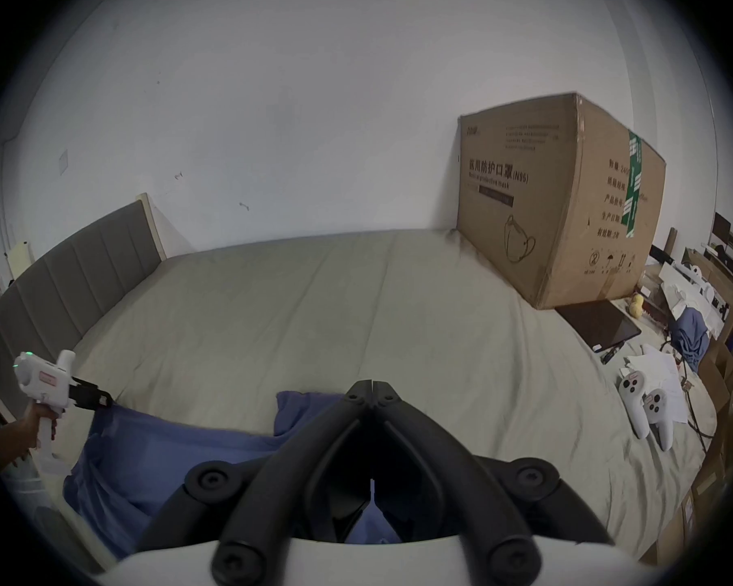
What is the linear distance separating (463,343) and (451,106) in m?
0.89

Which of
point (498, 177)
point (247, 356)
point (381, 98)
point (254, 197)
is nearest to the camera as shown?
point (247, 356)

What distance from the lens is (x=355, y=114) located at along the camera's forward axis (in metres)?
0.70

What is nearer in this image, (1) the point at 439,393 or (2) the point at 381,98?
(1) the point at 439,393

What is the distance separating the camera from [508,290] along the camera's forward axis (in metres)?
0.53

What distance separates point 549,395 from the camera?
26.7 cm

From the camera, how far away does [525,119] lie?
0.36m

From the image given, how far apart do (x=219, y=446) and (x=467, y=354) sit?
0.42 metres

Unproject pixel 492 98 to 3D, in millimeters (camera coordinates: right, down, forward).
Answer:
(519, -800, 631)

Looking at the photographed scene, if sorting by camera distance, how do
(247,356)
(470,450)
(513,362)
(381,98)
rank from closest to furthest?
(470,450)
(513,362)
(247,356)
(381,98)

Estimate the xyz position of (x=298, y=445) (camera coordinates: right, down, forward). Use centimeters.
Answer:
(-2.2, 4.9, 6.2)

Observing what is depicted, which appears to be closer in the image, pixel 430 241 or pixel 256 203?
pixel 430 241

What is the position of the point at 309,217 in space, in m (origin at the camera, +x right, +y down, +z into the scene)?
(-0.242, -0.318, 0.922)

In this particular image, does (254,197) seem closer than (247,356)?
No

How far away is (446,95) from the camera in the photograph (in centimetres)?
64.8

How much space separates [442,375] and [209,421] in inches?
14.71

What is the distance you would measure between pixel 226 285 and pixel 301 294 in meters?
0.27

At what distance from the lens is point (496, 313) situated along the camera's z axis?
453 millimetres

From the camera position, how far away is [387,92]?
25.64 inches

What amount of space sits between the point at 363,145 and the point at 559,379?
0.93 metres

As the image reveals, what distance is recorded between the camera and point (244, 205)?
873 mm

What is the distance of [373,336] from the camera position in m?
0.42

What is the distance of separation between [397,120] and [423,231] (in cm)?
46.6
